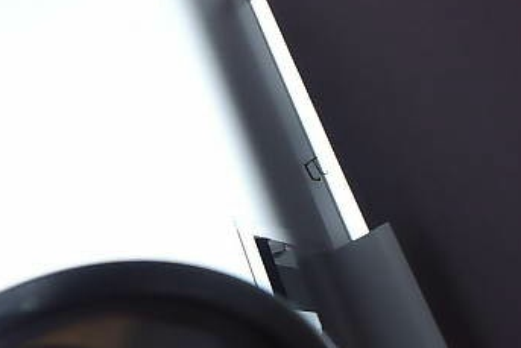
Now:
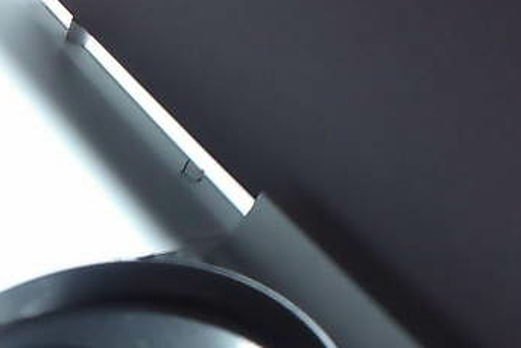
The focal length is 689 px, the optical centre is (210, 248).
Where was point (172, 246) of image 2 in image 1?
[282, 237]
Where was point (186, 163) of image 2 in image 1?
[311, 158]
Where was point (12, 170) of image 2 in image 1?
[166, 101]
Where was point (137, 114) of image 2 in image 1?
[278, 90]
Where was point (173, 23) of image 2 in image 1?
[359, 20]
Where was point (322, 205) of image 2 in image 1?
[439, 260]
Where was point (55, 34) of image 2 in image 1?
out of view
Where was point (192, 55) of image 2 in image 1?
[365, 58]
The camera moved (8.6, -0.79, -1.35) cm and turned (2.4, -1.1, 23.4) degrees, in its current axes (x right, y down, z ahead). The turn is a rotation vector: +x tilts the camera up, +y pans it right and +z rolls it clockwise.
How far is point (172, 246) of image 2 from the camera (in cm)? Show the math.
In image 1: (282, 237)
Lens distortion: small
Corrected for the turn = (282, 237) rotated by (-2.4, 1.1, -23.4) degrees = (290, 235)
Parallax in x = 290 - 172 = 118 px
Pixels from centre = 290 - 210 = 80 px
Depth = (focal length * move right - pixels from centre * move ahead) / parallax = (689 * 8.6 - 80 * (-1.35)) / 118 = (5925.4 - (-108)) / 118 = 6033.4 / 118 = 51.1 cm
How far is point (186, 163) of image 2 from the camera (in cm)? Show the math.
In image 1: (311, 158)
Lens distortion: small
Corrected for the turn = (311, 158) rotated by (-2.4, 1.1, -23.4) degrees = (285, 151)
Parallax in x = 285 - 186 = 99 px
Pixels from centre = 285 - 210 = 75 px
Depth = (focal length * move right - pixels from centre * move ahead) / parallax = (689 * 8.6 - 75 * (-1.35)) / 99 = (5925.4 - (-101.25)) / 99 = 6026.65 / 99 = 60.9 cm
